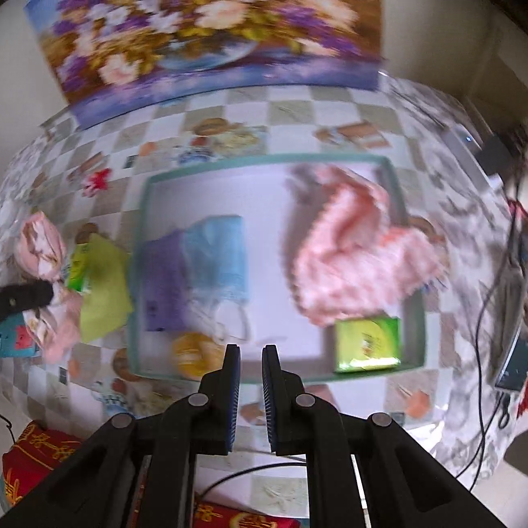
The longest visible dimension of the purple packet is 3.8 inches.
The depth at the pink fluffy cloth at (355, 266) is 8.6 inches.
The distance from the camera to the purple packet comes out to 9.6 inches.
